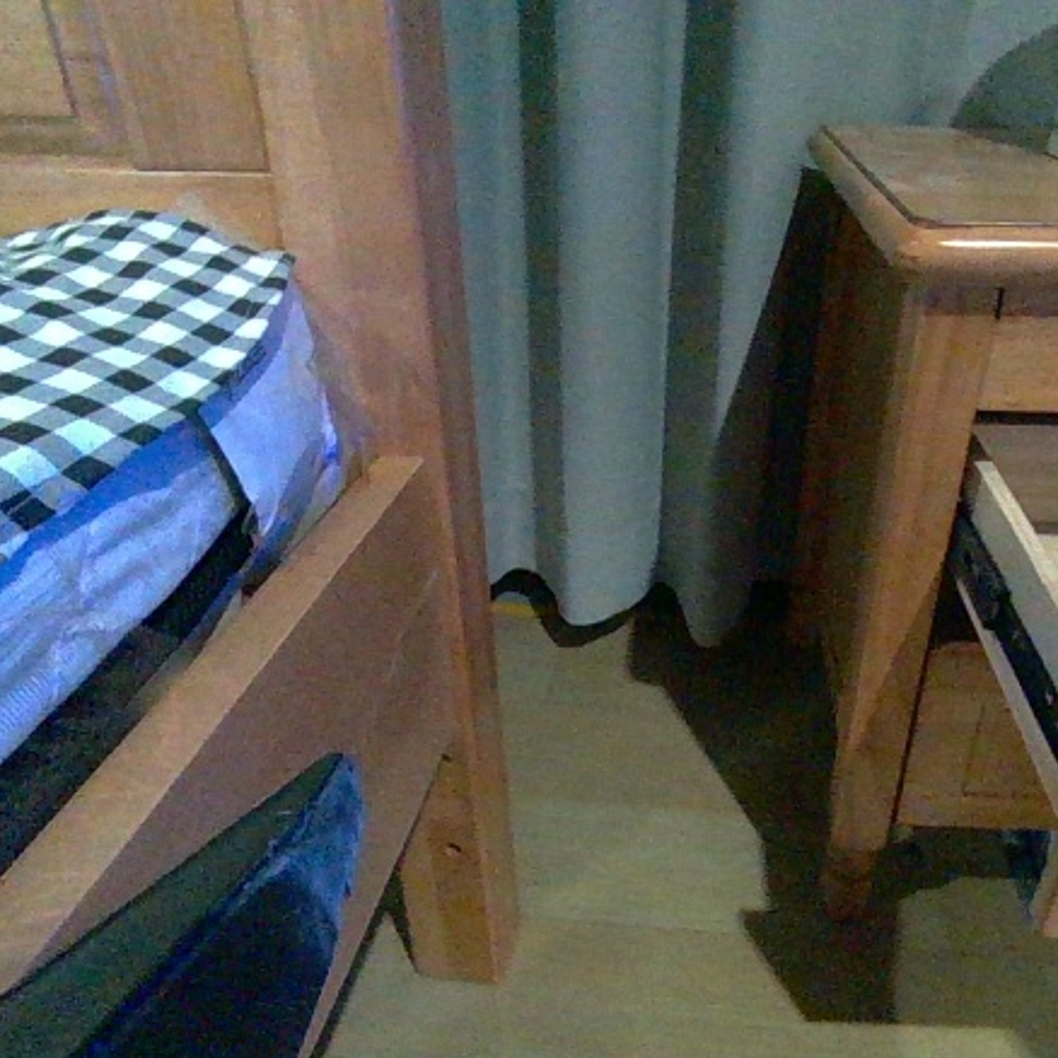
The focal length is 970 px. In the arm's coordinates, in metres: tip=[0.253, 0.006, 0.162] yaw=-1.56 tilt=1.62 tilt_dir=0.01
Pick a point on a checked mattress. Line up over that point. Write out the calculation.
Checked mattress: at (51, 409)
Going straight down, the gripper lands: below the image
Offset right in the image ≈ -0.175 m
Offset up in the image ≈ 0.180 m
Image right, in the arm's axes = (cos(yaw), sin(yaw)) = (cos(-1.56), sin(-1.56)) = (0.011, -1.000)
Image up, in the arm's axes = (-sin(yaw), cos(yaw)) = (1.000, 0.011)
Move = offset right × image right + offset up × image up = -0.175 × (0.011, -1.000) + 0.180 × (1.000, 0.011) = (0.178, 0.177) m
Target = tip + move = (0.253, 0.006) + (0.178, 0.177) = (0.431, 0.183) m
Distance to move = √(0.178² + 0.177²) = 0.251 m
Lined up before the move (within 0.02 m)? 0.251 ≥ 0.02, so no
